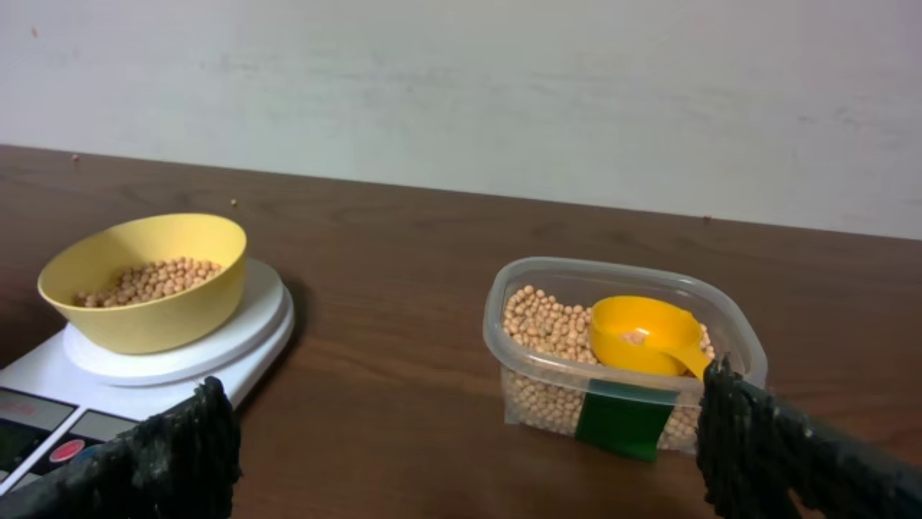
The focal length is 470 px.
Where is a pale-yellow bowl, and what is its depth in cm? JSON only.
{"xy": [149, 326], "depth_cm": 27.0}
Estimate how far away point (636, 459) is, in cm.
28.4
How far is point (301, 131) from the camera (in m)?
0.63
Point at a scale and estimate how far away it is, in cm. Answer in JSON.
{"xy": [81, 389], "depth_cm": 29.0}
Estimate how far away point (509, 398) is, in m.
0.29
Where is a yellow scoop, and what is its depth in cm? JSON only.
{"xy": [644, 338], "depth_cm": 29.4}
